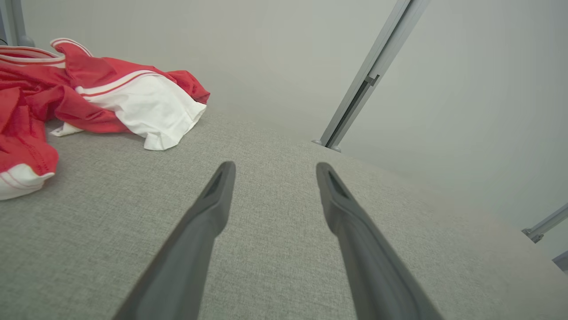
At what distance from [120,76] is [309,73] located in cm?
48.9

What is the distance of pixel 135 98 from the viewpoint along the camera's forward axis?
9.93 inches

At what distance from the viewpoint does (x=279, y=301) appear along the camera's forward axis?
17.3cm

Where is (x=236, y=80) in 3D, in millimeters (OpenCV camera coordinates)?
(-149, -226, 674)

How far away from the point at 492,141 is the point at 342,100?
553 millimetres

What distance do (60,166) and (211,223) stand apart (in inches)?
8.73

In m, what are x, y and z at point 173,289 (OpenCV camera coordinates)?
(-0.029, 0.035, 0.055)

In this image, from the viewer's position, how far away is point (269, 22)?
583mm

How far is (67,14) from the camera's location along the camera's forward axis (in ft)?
1.947

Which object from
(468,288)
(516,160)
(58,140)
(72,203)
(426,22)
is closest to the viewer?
(72,203)

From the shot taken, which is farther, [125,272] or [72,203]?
[72,203]

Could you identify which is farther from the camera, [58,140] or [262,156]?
[262,156]

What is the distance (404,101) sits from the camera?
67.9 centimetres

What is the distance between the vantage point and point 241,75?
0.664 m

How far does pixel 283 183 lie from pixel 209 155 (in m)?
0.105

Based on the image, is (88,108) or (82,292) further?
(88,108)

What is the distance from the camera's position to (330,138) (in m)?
0.783

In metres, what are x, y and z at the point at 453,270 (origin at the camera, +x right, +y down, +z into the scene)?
(0.220, 0.153, 0.271)

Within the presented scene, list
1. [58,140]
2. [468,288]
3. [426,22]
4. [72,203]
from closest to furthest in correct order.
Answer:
[72,203]
[58,140]
[468,288]
[426,22]

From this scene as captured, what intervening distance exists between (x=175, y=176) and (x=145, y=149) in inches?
2.24

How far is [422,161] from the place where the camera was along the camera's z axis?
0.791 meters

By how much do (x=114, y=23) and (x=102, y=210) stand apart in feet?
2.267

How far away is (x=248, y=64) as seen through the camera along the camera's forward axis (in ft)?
2.117
